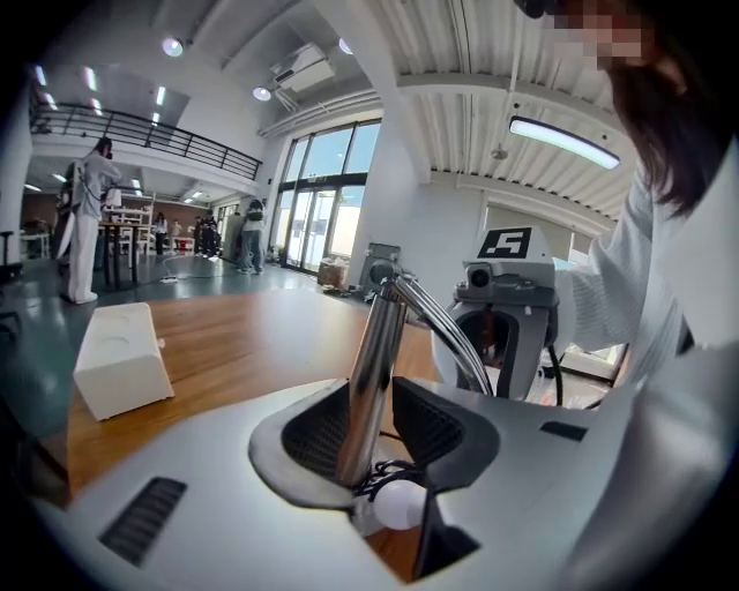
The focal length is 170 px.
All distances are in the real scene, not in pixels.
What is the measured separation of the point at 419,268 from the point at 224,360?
123.92 inches

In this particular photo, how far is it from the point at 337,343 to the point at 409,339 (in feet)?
0.883

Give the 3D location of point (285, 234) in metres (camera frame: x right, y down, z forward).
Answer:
(-2.586, -1.850, 4.880)

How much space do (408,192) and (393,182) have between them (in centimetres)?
40.3

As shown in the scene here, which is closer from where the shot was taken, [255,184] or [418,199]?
[418,199]

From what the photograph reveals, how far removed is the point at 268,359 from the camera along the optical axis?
1.185 feet

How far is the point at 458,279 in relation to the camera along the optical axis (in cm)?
284.6

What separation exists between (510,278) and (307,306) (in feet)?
2.526

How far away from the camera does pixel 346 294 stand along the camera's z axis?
3.308m

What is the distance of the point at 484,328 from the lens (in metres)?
0.163

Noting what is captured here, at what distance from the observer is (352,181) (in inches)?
152.08

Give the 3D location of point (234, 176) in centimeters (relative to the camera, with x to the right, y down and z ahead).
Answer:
(-435.7, -385.0, 411.9)

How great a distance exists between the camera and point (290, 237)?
4864 millimetres

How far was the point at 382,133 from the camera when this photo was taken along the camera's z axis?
3.147 meters

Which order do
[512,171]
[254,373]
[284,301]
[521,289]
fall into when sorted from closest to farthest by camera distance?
1. [521,289]
2. [254,373]
3. [284,301]
4. [512,171]

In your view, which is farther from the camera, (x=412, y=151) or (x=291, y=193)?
(x=291, y=193)

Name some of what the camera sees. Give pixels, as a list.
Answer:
- white box [119,360]
- white bulb [401,505]

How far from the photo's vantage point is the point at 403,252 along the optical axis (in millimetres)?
3239
